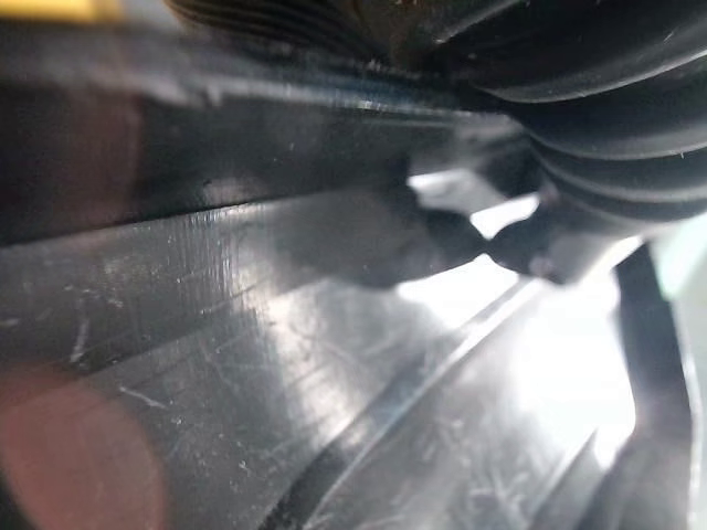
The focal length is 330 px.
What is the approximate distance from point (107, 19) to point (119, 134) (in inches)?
0.52

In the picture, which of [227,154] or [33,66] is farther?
[227,154]

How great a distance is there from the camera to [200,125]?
5.0 centimetres

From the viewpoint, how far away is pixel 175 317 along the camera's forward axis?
0.209ft

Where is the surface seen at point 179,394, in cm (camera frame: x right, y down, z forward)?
(-3.5, 2.3, 6.3)

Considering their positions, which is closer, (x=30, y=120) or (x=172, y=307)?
(x=30, y=120)

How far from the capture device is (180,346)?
64 mm

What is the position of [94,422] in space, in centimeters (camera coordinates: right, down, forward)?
(-4.4, 2.4, 5.5)

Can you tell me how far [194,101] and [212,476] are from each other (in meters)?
0.07

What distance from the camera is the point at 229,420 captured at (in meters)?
0.07

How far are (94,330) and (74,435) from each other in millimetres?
17

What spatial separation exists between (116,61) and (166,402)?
54 mm

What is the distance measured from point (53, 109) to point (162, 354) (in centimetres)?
4.1

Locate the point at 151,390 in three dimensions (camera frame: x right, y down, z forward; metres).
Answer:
(-0.038, 0.021, 0.061)

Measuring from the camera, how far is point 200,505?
63 millimetres

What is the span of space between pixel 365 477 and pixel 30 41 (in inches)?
3.78

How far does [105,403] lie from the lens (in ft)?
0.18

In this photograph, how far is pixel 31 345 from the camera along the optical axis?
51mm

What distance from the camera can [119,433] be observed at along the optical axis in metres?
0.06

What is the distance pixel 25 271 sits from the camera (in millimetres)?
51
